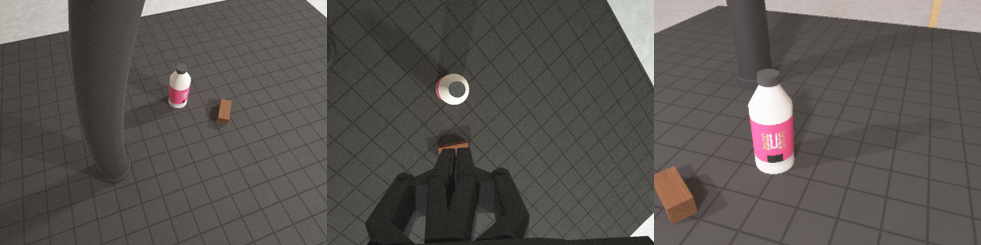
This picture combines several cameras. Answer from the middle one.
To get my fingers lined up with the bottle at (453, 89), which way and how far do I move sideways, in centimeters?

2.1 left

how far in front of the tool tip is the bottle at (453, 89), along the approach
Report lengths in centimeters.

29.0

